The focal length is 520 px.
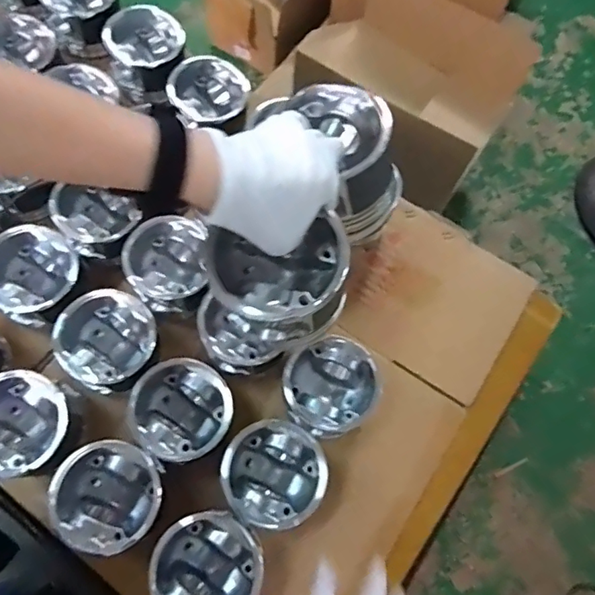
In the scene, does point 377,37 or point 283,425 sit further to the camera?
point 377,37

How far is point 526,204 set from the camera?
171.9cm

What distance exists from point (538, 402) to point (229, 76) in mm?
1270

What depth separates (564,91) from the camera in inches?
75.20

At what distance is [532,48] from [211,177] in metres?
1.487

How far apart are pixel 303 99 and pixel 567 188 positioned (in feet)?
5.192

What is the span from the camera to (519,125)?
1842 mm

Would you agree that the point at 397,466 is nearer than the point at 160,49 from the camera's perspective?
Yes

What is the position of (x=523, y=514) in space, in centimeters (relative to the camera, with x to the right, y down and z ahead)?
(62.2, 59.8, 142.0)

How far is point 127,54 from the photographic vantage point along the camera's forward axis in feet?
2.560

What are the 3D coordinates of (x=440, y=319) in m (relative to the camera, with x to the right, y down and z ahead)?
(0.204, 0.032, 0.736)

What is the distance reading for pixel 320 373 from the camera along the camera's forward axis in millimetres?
650

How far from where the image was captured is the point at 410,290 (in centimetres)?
75.3

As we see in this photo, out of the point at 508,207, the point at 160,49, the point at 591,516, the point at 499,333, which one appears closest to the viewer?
the point at 499,333

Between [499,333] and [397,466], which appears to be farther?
[499,333]

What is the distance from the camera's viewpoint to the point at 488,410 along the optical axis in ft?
2.310

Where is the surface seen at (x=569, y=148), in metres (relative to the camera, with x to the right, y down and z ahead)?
(0.963, -0.526, 1.826)

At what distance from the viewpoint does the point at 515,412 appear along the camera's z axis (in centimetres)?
150.6

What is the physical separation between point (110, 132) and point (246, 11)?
152.2cm

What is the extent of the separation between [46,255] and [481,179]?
1458 mm

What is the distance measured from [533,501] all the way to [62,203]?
1.386 meters

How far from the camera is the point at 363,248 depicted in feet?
2.539

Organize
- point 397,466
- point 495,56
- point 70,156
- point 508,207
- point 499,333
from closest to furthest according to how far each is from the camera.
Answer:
point 70,156 < point 397,466 < point 499,333 < point 495,56 < point 508,207
